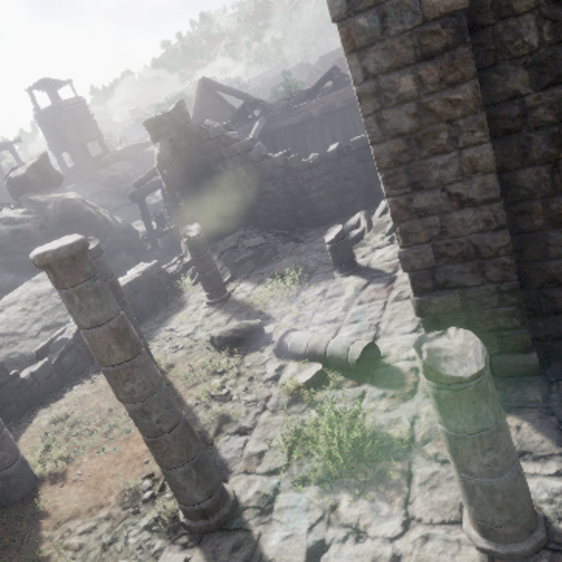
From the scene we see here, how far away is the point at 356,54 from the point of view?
5.59 metres

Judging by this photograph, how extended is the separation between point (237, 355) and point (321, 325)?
5.96ft

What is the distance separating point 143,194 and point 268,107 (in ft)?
24.9

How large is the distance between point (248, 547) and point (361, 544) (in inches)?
52.5

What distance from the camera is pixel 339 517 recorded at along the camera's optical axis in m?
5.85

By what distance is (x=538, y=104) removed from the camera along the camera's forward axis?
5.60 m

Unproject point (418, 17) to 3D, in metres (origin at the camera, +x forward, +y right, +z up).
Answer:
(5.23, 1.45, 2.82)

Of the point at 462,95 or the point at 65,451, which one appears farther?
the point at 65,451

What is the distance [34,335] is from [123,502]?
28.4 ft

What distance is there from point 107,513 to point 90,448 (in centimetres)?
190

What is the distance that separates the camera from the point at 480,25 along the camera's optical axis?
213 inches

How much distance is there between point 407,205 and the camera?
6302 mm

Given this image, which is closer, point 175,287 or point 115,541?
point 115,541

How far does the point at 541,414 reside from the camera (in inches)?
248

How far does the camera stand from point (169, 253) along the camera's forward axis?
25.6 m

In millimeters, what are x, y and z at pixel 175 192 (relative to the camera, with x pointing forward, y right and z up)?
(17647, -3868, 3250)

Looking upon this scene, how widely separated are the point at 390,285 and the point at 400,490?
5492 mm

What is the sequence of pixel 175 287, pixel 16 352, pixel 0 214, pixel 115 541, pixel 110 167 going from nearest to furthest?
pixel 115 541 → pixel 16 352 → pixel 175 287 → pixel 0 214 → pixel 110 167

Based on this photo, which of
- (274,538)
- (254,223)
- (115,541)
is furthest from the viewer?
(254,223)

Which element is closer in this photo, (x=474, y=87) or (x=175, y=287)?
(x=474, y=87)

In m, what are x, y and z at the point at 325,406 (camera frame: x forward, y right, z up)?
(7.83, 0.67, -1.91)

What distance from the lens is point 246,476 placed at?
6994mm

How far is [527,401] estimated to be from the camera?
654cm
